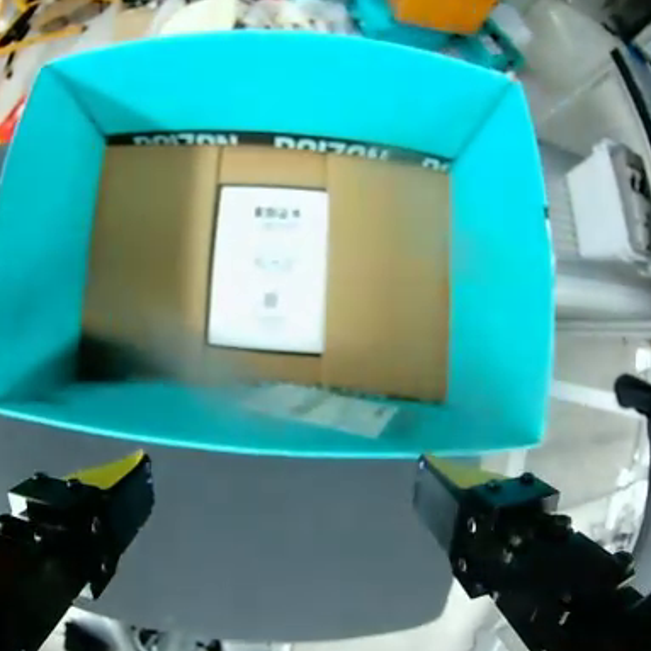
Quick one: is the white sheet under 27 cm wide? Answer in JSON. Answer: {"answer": true}
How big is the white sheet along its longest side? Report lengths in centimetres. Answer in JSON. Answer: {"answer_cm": 16.3}
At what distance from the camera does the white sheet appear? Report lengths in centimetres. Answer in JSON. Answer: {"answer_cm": 34.4}
